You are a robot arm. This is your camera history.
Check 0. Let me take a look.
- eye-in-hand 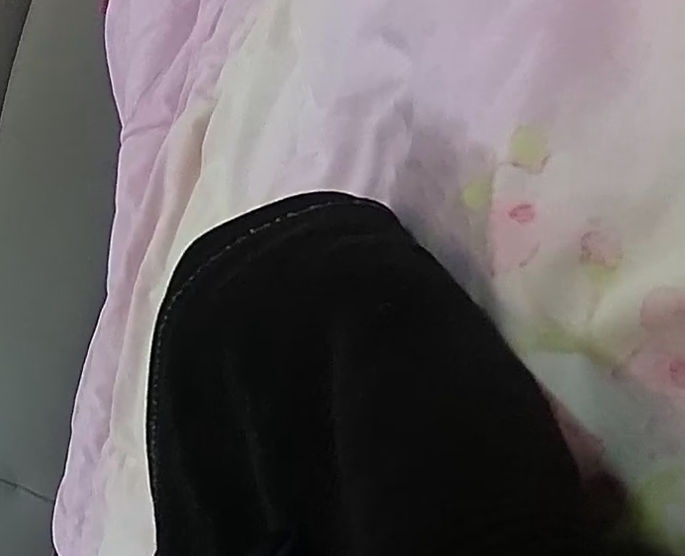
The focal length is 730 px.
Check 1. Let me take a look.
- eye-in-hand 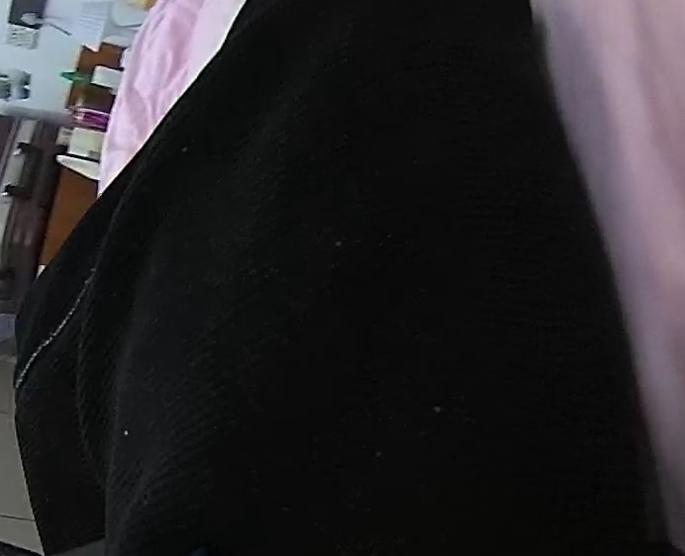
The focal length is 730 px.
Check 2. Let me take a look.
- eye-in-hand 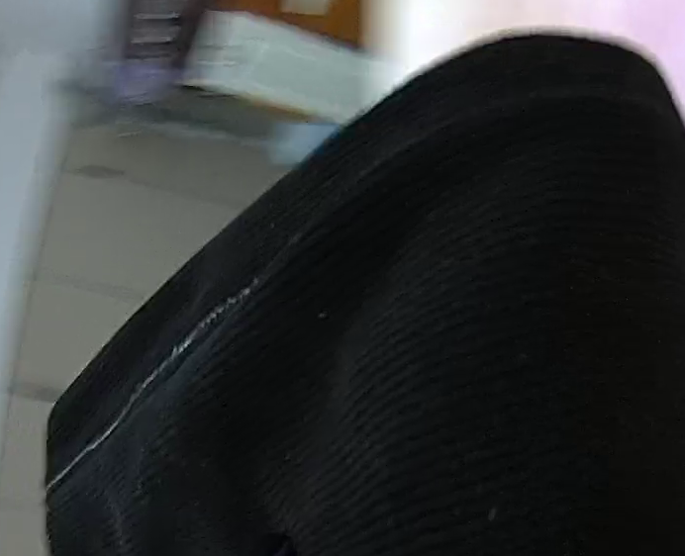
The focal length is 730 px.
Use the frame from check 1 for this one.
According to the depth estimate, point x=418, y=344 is 13.4cm from the camera.
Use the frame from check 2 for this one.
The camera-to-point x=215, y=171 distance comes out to 322.4cm.
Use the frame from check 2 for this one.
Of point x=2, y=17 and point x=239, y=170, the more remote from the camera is point x=239, y=170.
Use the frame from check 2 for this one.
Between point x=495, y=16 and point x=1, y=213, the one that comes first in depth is point x=495, y=16.
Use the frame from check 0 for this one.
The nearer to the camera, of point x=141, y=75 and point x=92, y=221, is point x=141, y=75.
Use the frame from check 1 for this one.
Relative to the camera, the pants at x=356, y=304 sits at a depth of 13.9cm.
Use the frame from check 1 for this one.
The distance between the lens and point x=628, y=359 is 13.1cm.
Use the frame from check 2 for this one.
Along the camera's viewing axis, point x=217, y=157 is 323.8cm out.
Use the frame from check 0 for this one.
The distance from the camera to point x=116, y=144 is 109.9cm.
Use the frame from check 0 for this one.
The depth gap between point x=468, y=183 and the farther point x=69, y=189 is 93.8cm.
